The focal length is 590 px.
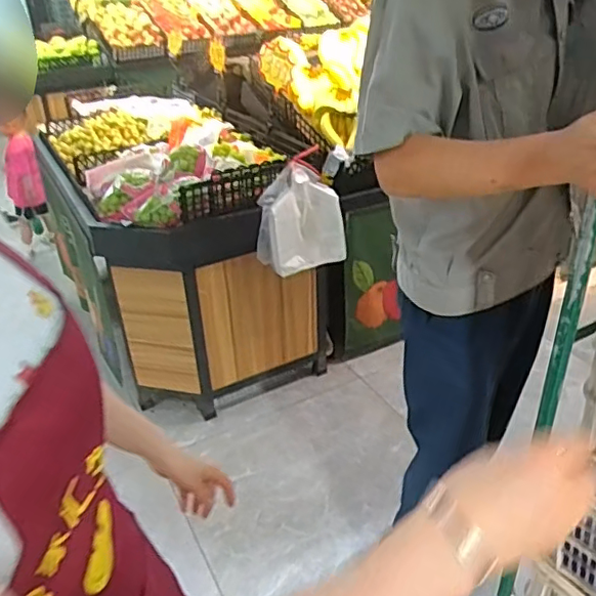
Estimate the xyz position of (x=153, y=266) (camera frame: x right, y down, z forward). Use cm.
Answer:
(-46.1, -9.9, 186.7)

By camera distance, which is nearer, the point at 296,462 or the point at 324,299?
the point at 296,462

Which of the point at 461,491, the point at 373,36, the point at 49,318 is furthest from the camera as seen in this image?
the point at 373,36

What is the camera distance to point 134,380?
2237mm

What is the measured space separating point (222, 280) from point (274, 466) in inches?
25.29

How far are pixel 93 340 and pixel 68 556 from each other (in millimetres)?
2185

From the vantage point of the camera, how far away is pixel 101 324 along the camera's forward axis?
235.9 cm

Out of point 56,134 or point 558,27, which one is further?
point 56,134

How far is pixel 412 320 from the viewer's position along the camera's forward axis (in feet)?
3.604

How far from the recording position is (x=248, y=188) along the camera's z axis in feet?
5.987

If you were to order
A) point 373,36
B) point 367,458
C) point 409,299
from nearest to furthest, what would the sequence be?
point 373,36 < point 409,299 < point 367,458

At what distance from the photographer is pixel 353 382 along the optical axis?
2345 mm

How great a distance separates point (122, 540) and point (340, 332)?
1744mm

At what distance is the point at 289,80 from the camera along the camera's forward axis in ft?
6.764

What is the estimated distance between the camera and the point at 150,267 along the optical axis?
1.853m

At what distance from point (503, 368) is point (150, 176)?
1.247m

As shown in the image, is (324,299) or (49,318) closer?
(49,318)

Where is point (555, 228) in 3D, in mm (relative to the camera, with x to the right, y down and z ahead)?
(444, -119, 1012)

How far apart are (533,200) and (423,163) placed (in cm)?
25.0

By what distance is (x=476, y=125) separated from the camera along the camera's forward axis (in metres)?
0.870

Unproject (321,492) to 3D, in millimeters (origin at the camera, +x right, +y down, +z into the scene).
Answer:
(71, 597, 1808)

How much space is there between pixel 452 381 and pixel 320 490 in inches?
33.63

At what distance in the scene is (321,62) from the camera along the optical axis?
226.7 cm
